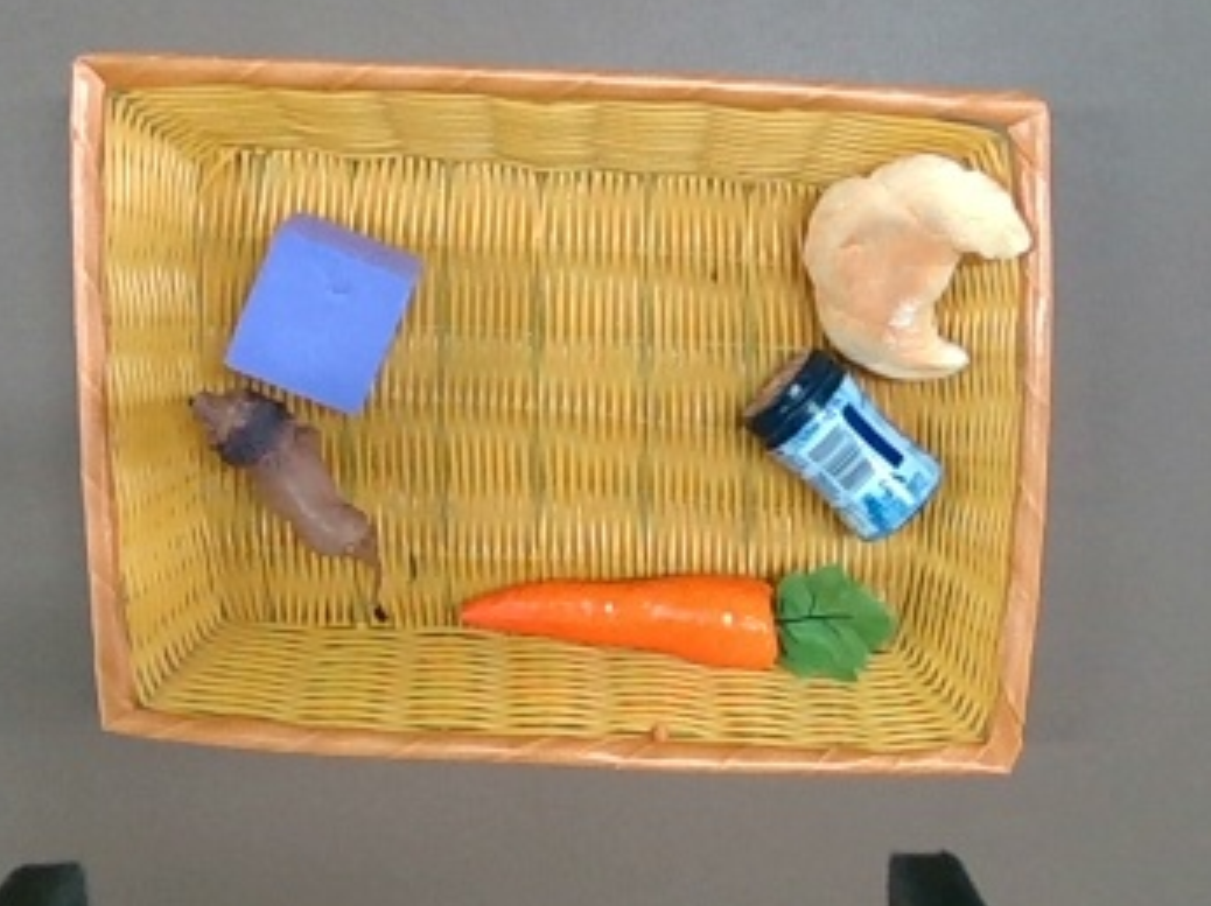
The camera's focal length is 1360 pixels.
If you average the pixel positions of the purple cube at column 334, row 292 and the blue-labelled can at column 824, row 428, is the result to the left or right of the blue-labelled can at column 824, row 428?
=> Left
Two boxes are each made to snugly fit one item, the blue-labelled can at column 824, row 428 or the yellow basket at column 603, row 222. Which box is made for the blue-labelled can at column 824, row 428, the bigger box or the smaller box?
=> The smaller box
Approaching the purple cube at column 334, row 292 to sweep it apart from the blue-labelled can at column 824, row 428: come at it from the right or left, in camera terms?
=> Right
If a lidar swept both from the same distance, which of the blue-labelled can at column 824, row 428 or the yellow basket at column 603, row 222 would it hit with fewer beams?
=> The blue-labelled can
